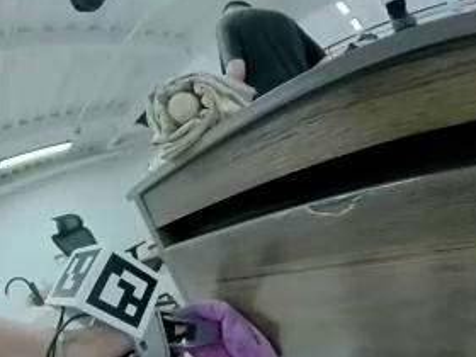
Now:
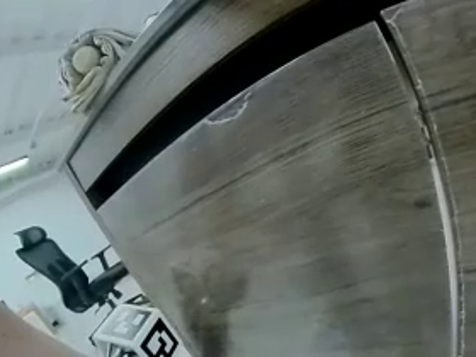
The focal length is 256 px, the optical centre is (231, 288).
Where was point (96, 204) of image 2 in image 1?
[165, 242]
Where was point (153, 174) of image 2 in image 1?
[236, 236]
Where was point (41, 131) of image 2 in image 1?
[87, 118]
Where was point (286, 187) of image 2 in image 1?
[369, 286]
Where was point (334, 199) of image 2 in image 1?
[409, 307]
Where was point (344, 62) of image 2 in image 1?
[456, 195]
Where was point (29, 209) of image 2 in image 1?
[67, 192]
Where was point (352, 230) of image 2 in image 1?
[417, 333]
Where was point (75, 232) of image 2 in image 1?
[111, 223]
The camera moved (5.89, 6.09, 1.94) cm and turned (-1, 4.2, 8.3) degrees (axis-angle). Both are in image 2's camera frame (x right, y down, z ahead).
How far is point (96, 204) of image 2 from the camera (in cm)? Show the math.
Match in image 1: (165, 242)
Lens distortion: too large to triangulate
Estimated depth: about 32.3 cm
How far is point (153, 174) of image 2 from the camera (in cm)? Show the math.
Match in image 1: (236, 236)
Lens distortion: too large to triangulate
Estimated depth: about 25.1 cm
